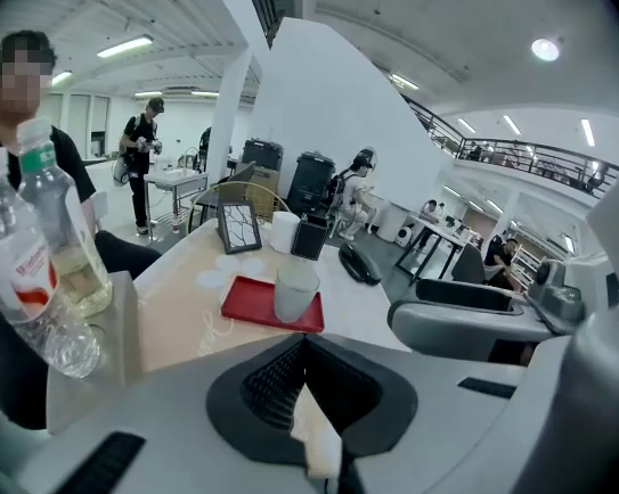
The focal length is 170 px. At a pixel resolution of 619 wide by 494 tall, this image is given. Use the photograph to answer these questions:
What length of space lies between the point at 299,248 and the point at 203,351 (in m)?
0.367

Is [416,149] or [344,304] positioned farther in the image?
[416,149]

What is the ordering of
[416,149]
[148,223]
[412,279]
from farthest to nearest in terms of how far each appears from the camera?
[416,149] → [412,279] → [148,223]

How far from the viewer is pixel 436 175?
3.076m

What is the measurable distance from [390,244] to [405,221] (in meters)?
0.573

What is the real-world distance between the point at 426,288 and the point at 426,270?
9.156 feet

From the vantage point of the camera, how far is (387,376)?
0.056 metres

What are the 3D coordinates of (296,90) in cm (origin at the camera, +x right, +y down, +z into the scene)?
(-18.1, -258.6, 225.7)

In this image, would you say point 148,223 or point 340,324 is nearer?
point 340,324

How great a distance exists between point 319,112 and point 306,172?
3.996 feet

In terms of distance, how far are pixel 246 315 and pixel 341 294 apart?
0.790 feet

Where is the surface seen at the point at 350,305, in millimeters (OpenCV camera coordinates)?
(101, 143, 402)

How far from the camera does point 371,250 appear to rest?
2562mm

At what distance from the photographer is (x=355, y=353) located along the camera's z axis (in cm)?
7.6

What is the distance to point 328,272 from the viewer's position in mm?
500

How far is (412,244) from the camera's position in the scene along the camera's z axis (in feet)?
7.058

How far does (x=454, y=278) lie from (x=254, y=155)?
111.63 inches

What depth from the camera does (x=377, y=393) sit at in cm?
5.0

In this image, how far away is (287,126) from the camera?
2514 mm

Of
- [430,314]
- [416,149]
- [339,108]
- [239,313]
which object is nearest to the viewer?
[430,314]

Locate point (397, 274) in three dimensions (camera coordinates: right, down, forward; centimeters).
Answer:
(115.6, 36.3, 211.8)

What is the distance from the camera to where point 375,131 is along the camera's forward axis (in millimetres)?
2681

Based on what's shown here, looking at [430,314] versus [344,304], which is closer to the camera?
[430,314]
